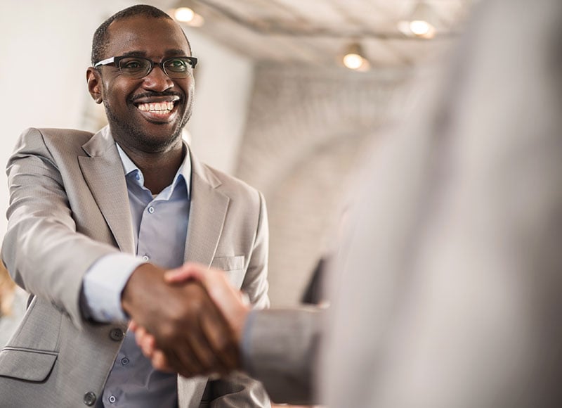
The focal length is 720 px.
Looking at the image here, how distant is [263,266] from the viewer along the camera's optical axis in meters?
2.04

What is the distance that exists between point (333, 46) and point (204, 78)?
52.8 inches

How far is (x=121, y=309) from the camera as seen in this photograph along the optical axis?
1.25 m

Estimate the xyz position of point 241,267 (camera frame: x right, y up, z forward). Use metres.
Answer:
(-0.11, -0.17, 1.93)

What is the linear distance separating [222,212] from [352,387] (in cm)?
126

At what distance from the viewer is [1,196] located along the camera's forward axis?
525cm

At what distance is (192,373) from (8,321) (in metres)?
3.34

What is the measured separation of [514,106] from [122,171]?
133 cm

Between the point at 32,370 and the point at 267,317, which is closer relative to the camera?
the point at 267,317

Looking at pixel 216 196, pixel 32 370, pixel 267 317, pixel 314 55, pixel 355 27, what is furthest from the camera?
pixel 314 55

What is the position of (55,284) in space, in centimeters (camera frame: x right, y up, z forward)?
(-41, -15, 131)

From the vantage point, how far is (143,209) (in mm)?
1919

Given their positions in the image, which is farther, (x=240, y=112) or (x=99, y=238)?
(x=240, y=112)

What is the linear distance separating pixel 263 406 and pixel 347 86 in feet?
19.0

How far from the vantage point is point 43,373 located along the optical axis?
166cm

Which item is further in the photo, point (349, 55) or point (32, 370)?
point (349, 55)

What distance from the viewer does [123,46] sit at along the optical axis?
192 centimetres

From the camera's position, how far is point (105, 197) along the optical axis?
1.79 meters

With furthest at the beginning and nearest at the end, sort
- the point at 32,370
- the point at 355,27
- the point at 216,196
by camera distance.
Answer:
the point at 355,27 > the point at 216,196 > the point at 32,370

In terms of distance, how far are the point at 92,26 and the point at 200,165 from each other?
4187mm

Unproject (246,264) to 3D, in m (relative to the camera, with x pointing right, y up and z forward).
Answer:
(-0.09, -0.16, 1.97)

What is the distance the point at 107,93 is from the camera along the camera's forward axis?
6.58 feet

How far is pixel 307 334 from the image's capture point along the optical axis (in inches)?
39.3
